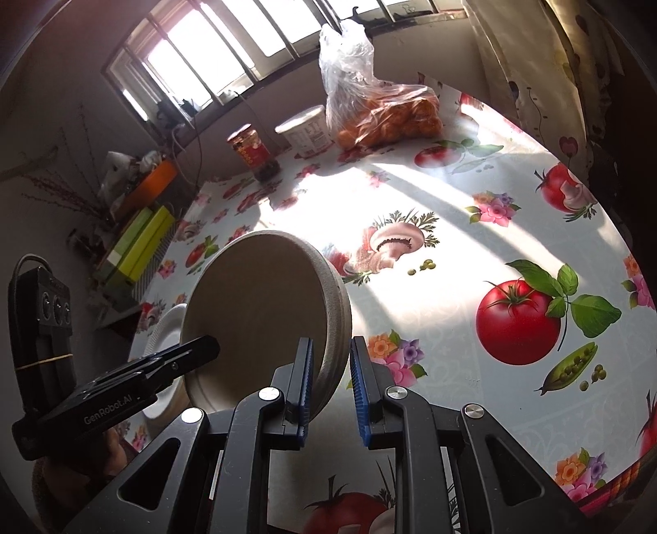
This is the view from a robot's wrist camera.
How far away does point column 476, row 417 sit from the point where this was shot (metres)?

0.060 metres

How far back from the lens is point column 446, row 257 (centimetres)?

20.5 centimetres

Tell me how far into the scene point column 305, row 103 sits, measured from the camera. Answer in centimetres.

59.1 centimetres

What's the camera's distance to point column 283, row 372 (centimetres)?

9.2 centimetres

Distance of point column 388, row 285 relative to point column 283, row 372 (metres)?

0.149 metres

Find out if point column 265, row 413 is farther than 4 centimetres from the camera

Yes

